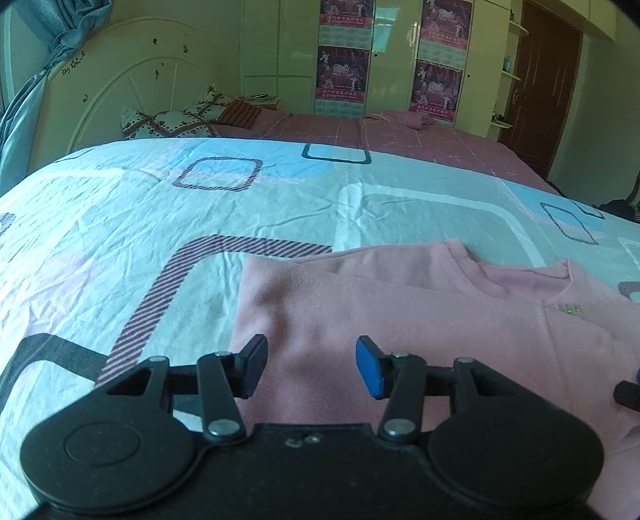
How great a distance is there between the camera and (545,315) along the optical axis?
0.20 meters

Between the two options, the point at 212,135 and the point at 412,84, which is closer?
the point at 212,135

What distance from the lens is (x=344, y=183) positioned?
1.212ft

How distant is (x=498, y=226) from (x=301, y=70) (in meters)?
2.21

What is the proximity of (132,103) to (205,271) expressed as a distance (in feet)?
3.65

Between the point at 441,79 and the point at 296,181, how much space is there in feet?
7.37

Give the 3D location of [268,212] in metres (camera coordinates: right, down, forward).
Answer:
(-0.046, -0.063, 0.308)

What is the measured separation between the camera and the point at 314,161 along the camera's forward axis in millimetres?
417

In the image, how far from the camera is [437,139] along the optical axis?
1374mm

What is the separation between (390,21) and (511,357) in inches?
94.33

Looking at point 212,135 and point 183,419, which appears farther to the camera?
point 212,135

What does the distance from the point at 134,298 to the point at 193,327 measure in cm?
6.2

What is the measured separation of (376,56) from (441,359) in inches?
92.50

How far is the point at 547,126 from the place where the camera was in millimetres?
2172

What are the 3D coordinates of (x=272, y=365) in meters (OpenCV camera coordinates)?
(-0.024, 0.056, 0.173)

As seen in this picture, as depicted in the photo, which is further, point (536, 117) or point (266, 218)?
point (536, 117)

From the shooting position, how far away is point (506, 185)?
429 mm

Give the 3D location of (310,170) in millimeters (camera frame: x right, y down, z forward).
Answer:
(-3, -139, 393)

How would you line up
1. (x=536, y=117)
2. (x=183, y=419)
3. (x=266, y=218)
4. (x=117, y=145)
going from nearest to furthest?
1. (x=183, y=419)
2. (x=266, y=218)
3. (x=117, y=145)
4. (x=536, y=117)

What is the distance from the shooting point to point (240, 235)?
27.8 cm

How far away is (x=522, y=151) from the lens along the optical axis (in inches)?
95.49

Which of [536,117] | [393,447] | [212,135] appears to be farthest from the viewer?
[536,117]

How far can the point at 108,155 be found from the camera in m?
0.42
